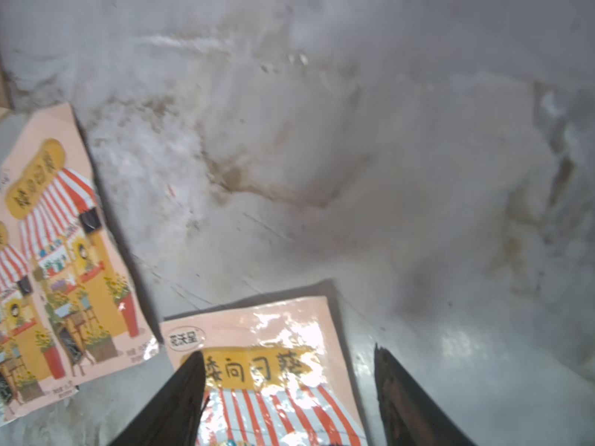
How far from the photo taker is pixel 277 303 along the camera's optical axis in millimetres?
130

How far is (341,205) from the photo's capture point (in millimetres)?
115

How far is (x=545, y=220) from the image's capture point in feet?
0.30

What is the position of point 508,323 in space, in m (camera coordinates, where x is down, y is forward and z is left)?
(0.036, 0.099, -0.082)

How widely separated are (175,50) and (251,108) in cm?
5.8

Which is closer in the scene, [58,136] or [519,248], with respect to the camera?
[519,248]

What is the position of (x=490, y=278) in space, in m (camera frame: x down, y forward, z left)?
(0.020, 0.100, -0.075)

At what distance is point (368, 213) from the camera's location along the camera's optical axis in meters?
0.11

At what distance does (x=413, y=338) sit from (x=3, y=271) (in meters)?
0.33

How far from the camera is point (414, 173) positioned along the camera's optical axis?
0.10 meters

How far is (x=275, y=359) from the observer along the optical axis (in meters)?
0.13

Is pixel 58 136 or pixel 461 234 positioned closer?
pixel 461 234

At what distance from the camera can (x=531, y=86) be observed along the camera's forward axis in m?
0.09

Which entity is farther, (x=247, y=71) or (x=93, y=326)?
(x=93, y=326)

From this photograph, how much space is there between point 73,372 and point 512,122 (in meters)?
0.31

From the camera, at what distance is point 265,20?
118mm

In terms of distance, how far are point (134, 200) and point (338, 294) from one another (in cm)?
13.6
